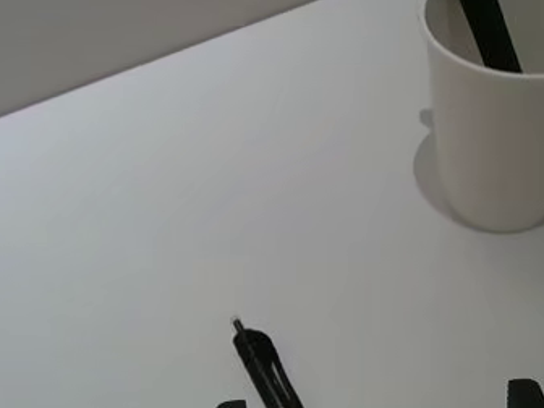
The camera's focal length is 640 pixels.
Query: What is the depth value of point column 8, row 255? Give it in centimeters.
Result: 34.1
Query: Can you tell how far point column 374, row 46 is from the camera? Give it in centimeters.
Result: 41.8
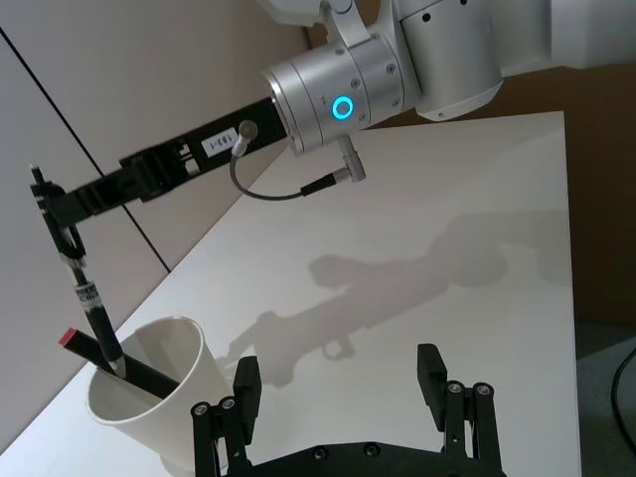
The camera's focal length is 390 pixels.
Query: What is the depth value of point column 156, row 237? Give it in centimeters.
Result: 52.9
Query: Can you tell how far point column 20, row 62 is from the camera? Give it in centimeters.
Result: 38.2
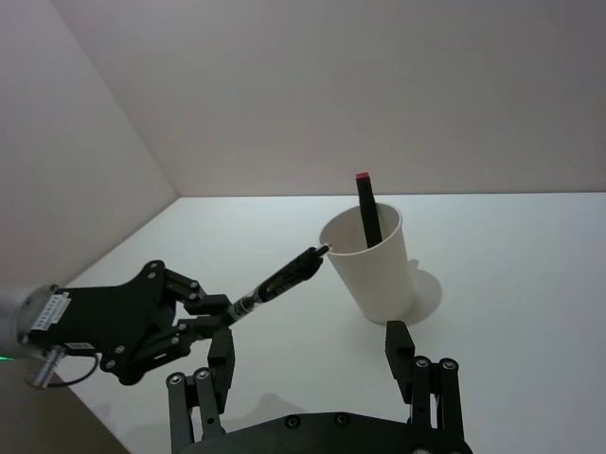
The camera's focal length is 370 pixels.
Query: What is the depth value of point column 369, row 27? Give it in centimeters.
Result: 45.3
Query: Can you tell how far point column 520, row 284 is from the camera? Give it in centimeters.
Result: 37.1
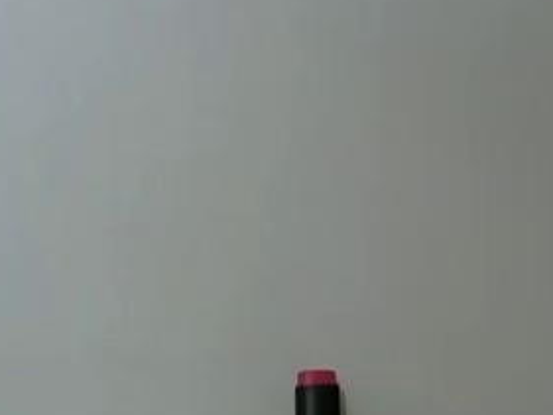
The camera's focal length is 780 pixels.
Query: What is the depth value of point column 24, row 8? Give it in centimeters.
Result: 31.9
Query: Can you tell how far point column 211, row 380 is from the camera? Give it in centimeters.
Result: 24.1
